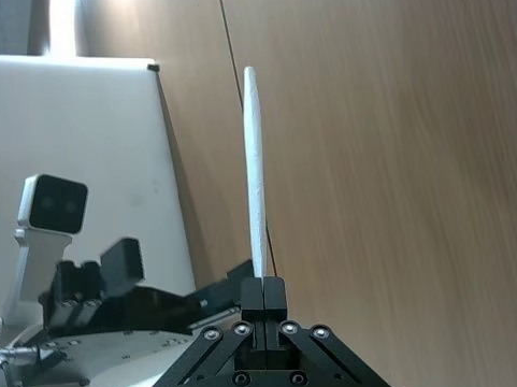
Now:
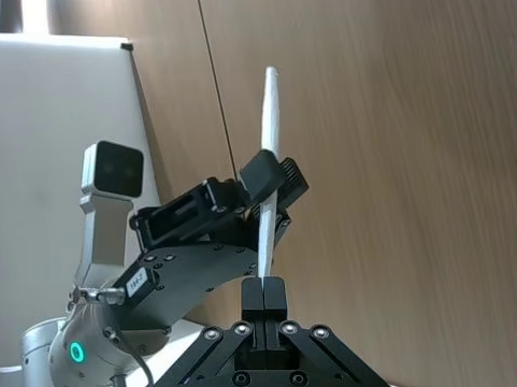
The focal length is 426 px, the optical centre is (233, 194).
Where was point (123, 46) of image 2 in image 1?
[149, 67]
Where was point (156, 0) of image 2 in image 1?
[183, 23]
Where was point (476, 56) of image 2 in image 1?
[507, 86]
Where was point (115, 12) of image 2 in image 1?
[142, 33]
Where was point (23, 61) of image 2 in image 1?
[53, 81]
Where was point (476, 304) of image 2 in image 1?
[508, 334]
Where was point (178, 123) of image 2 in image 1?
[203, 142]
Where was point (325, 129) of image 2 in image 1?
[351, 153]
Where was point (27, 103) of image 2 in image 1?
[56, 122]
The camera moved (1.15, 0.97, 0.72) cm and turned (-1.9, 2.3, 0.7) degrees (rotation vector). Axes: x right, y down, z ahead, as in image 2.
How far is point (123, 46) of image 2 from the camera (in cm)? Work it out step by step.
Same point in image 1: (149, 67)
Lens distortion: small
Without the rotation = (149, 67) rotated by (1.9, -2.3, -0.7) degrees = (128, 51)
Parallax in x = 128 - 123 = 5 px, too small to triangulate
Depth ≈ 96.9 cm
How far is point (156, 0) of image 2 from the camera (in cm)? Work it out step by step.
Same point in image 1: (183, 23)
Lens distortion: small
Without the rotation = (183, 23) rotated by (1.9, -2.3, -0.7) degrees = (163, 6)
Parallax in x = 163 - 156 = 7 px, too small to triangulate
Depth ≈ 81.8 cm
